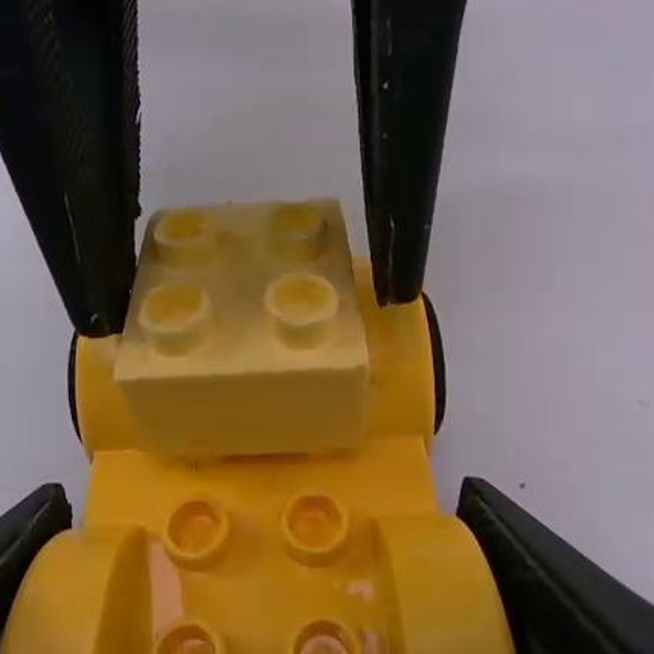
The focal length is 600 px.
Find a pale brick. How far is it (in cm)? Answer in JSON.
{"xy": [241, 395], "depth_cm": 7.9}
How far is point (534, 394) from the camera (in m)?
0.12
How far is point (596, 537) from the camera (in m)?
0.10
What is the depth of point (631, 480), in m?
0.10
